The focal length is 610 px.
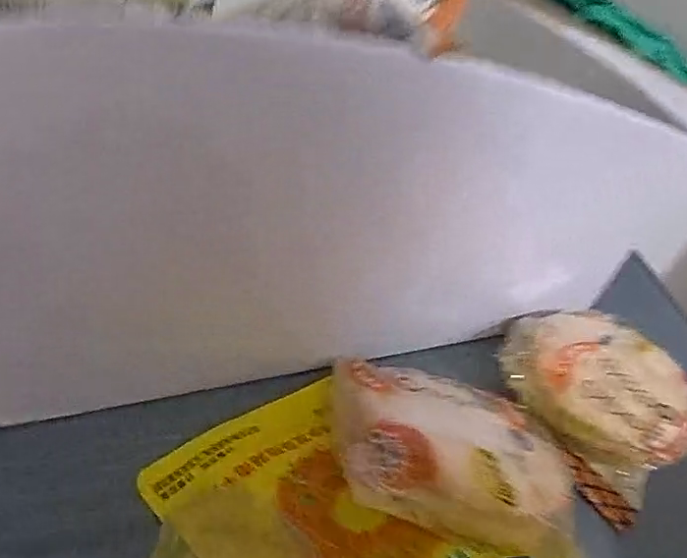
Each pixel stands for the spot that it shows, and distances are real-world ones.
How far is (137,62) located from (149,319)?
73mm

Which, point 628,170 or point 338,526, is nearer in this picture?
point 338,526

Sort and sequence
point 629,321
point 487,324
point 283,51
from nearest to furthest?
point 283,51
point 487,324
point 629,321

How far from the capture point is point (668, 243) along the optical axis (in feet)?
2.39

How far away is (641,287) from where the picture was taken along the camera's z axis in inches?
15.13

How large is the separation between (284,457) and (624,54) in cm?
48.2

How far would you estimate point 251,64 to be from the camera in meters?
0.12

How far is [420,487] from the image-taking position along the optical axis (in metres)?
0.14

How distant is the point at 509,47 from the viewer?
32.9cm

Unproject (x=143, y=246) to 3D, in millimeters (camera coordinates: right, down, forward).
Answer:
(-46, -8, 135)

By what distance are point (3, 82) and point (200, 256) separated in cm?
6.8

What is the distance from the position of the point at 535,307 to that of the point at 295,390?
125 mm

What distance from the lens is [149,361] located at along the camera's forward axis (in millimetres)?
164

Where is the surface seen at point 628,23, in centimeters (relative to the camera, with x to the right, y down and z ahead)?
(30.3, -27.5, 54.3)

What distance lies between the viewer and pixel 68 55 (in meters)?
0.10

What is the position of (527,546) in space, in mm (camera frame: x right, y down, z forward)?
(52, 70, 148)

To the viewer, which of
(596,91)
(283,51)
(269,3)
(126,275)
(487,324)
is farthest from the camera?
(596,91)

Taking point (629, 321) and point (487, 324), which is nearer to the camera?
point (487, 324)

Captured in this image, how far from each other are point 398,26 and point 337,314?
91mm

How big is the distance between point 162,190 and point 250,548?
0.09m

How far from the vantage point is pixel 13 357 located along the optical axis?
13.6 cm

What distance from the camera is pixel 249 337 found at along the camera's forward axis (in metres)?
0.18

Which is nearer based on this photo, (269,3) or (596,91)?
(269,3)
